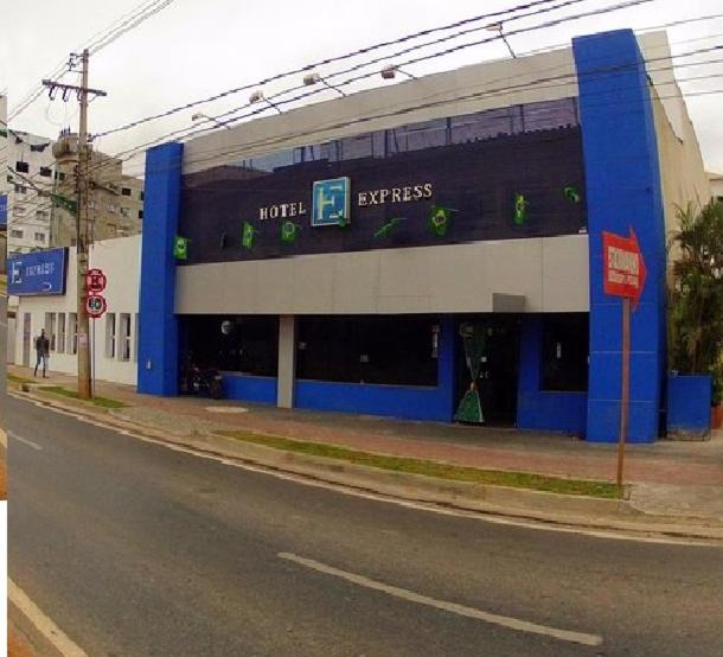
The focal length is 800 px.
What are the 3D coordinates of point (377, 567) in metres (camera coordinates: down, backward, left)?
(1.91, -6.39, -0.13)

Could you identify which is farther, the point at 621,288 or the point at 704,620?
the point at 621,288

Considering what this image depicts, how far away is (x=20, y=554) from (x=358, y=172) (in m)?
12.9

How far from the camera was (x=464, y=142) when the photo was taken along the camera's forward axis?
53.1 feet

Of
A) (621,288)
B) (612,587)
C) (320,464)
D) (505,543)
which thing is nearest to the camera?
(612,587)

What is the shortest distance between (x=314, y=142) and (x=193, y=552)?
1372cm

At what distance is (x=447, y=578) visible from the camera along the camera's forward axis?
20.1ft

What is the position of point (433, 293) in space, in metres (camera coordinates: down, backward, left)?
(-0.71, -16.20, -1.46)

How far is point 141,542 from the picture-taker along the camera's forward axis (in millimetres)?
6926

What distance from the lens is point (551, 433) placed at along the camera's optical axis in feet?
49.1

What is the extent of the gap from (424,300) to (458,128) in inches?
141

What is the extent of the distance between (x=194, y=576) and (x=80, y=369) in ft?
51.9

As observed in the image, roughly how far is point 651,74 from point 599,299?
4371 mm

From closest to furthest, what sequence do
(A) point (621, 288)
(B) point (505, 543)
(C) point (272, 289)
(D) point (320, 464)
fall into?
(B) point (505, 543), (A) point (621, 288), (D) point (320, 464), (C) point (272, 289)

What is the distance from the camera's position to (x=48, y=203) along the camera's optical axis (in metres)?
30.2

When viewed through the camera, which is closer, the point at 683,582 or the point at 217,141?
the point at 683,582

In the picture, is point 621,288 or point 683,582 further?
point 621,288

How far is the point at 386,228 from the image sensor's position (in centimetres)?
1716

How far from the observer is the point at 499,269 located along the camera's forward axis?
15281mm

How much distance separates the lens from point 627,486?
9680 mm

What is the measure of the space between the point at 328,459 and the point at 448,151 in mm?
7718

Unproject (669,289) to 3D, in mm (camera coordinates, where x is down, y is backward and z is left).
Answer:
(-699, -14492, -5583)

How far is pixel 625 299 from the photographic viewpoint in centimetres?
988
